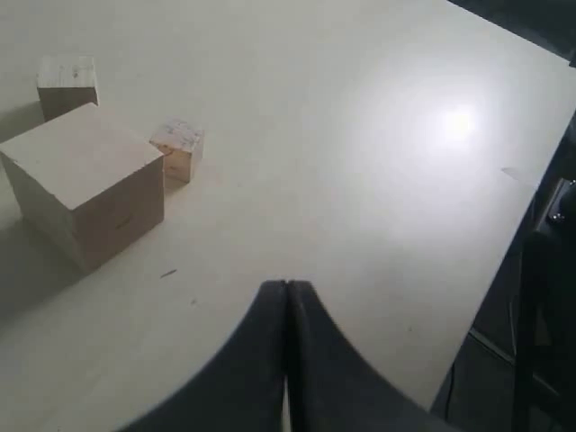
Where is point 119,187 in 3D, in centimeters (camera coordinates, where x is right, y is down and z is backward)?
(-11.7, -0.6, -31.2)

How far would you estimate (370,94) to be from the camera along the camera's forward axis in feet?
1.919

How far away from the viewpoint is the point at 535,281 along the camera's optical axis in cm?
45.2

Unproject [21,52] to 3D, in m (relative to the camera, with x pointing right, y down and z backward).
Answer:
(-0.296, -0.160, -0.499)

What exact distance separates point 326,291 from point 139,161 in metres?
0.184

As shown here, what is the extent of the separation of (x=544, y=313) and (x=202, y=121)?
1.318 ft

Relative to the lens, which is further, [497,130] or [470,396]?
[470,396]

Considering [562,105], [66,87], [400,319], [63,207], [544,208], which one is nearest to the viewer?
[63,207]

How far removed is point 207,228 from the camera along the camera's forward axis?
0.395 m

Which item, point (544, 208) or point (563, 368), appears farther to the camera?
point (544, 208)

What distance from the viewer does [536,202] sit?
20.39 inches

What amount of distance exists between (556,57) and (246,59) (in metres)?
0.553

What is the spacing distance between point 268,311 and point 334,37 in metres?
0.630

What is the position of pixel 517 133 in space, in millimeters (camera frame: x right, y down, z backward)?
(305, -82, -590)

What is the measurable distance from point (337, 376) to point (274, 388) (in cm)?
1.1

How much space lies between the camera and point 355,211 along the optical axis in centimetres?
44.3

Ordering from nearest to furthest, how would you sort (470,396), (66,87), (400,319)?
(400,319)
(66,87)
(470,396)

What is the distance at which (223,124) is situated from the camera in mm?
488

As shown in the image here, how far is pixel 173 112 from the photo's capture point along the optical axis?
1.592 feet

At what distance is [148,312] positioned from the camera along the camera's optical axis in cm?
33.4

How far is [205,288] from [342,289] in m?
0.116

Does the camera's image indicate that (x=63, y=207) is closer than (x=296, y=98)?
Yes

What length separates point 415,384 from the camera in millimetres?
339
